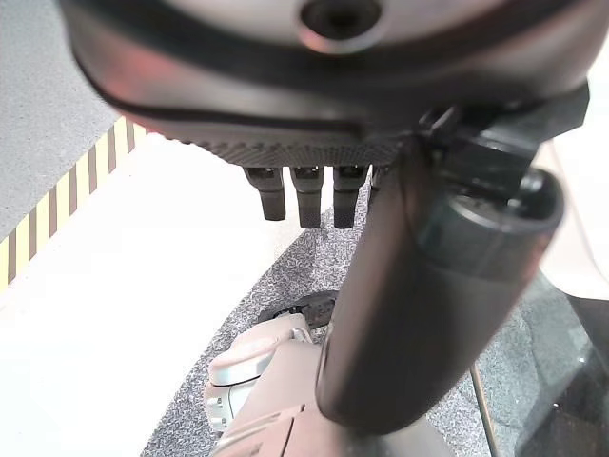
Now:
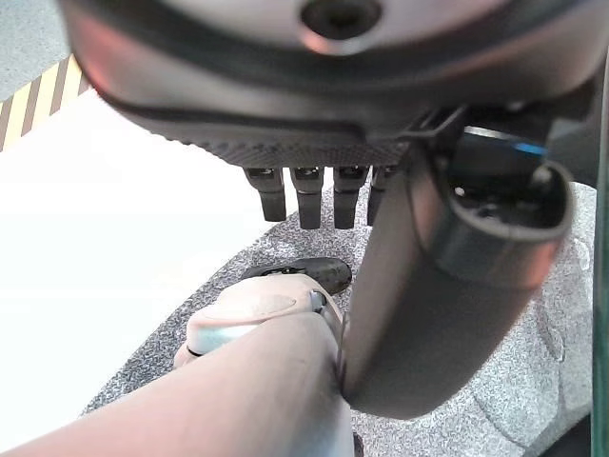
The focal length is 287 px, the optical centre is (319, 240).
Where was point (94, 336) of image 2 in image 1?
[127, 413]
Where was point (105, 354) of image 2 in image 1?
[138, 427]
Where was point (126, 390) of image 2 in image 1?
[161, 454]
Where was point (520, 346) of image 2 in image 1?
hidden
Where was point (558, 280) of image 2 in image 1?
hidden
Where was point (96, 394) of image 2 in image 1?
out of view
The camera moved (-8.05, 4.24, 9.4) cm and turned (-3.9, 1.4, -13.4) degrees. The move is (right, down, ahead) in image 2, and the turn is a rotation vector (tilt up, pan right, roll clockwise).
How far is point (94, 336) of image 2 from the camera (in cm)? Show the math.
In image 1: (127, 413)
Lens distortion: small
Without the rotation = (127, 413) rotated by (3.9, -1.4, 13.4) degrees = (91, 342)
Parallax in y = 342 − 336 = 6 px, too small to triangulate
Estimated depth ≈ 45.8 cm
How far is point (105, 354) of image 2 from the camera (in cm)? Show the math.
In image 1: (138, 427)
Lens distortion: small
Without the rotation = (138, 427) rotated by (3.9, -1.4, 13.4) degrees = (99, 357)
Parallax in x = 99 − 105 = -6 px, too small to triangulate
Estimated depth ≈ 45.6 cm
